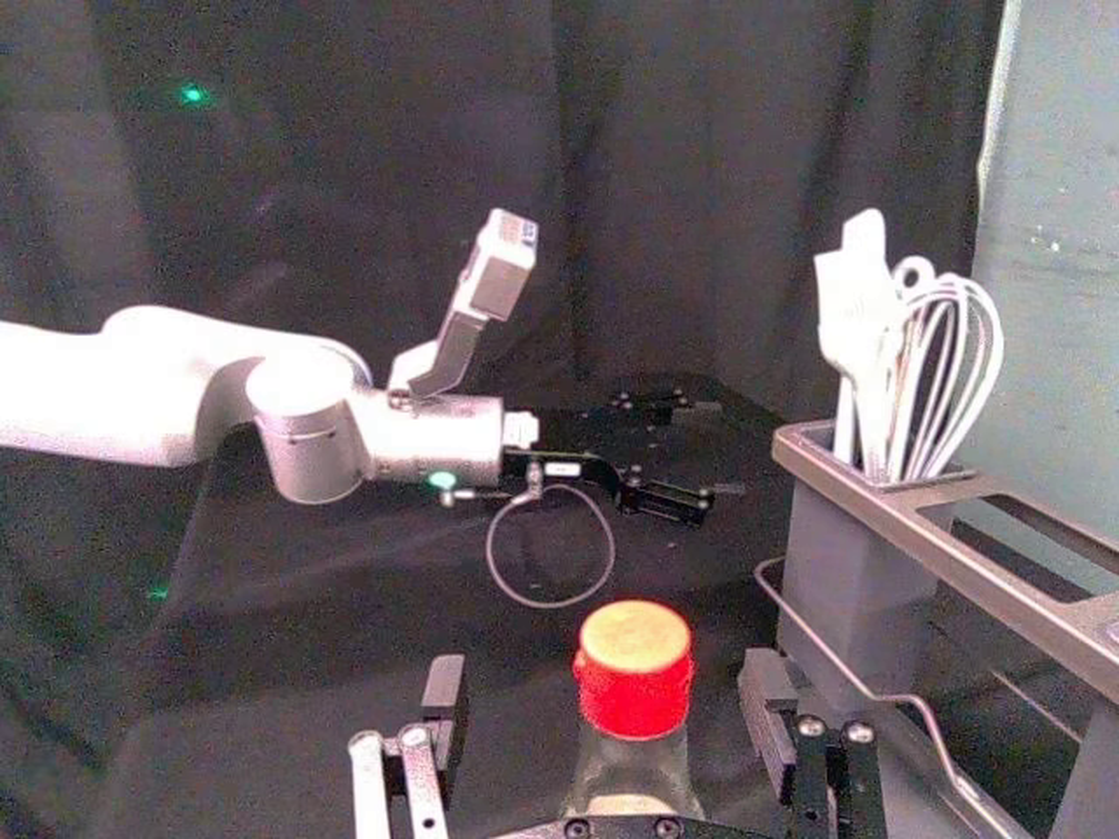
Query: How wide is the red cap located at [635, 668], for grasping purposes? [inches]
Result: The red cap located at [635, 668]: about 1.2 inches.
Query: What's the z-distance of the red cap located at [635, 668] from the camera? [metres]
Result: That's 0.169 metres.
